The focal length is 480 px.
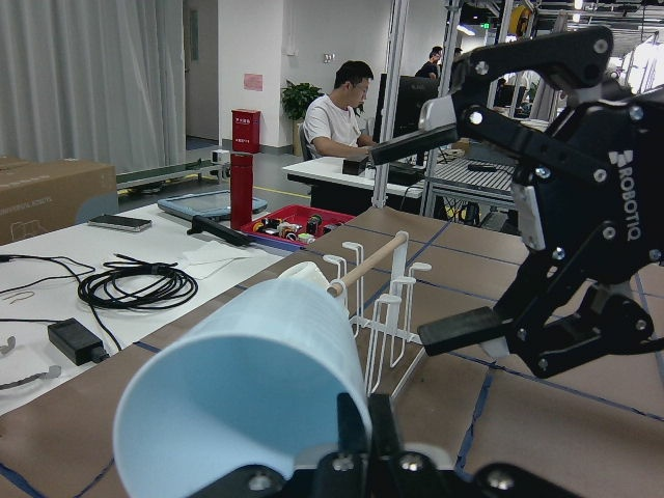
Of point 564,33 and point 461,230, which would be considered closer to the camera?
point 564,33

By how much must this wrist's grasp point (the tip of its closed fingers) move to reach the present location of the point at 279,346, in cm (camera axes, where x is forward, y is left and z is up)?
(4.5, 3.6, 1.7)

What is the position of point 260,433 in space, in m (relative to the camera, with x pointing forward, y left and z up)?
(0.186, 0.029, -0.072)

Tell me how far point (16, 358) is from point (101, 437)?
34.7cm

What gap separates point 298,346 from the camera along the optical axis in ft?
0.455

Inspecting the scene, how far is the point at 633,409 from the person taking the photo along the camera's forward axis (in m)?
0.655

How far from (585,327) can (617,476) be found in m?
0.441

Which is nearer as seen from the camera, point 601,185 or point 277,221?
point 601,185

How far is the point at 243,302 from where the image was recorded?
0.168 m

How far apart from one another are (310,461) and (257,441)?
0.219 ft

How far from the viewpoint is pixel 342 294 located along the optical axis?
544 millimetres

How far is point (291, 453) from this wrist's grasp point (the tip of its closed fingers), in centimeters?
3.9

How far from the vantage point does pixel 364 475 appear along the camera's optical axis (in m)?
0.110

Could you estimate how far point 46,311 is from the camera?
0.900m

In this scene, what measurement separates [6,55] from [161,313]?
314.2 cm

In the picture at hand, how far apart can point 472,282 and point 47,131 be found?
351.5 cm

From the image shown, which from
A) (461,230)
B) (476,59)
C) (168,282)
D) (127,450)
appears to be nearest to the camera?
(127,450)

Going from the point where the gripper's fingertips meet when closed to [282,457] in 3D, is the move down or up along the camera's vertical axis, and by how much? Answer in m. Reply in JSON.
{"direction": "down", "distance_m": 0.019}

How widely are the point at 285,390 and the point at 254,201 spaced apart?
1.295 meters

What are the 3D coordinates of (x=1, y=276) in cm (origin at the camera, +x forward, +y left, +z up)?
(101.4, 71.1, -6.0)

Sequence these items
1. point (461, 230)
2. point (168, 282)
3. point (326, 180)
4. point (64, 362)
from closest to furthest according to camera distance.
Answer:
point (64, 362), point (168, 282), point (461, 230), point (326, 180)

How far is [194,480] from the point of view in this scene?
6.41 inches

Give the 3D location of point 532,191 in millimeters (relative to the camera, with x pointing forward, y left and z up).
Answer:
(196, -80, 23)

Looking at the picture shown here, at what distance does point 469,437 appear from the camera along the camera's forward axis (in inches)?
22.75

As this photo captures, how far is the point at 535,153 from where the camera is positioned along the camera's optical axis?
0.620 ft

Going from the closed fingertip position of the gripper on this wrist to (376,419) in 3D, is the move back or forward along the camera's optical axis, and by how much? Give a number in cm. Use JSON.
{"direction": "back", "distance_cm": 2.1}

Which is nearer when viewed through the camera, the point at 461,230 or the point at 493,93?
the point at 493,93
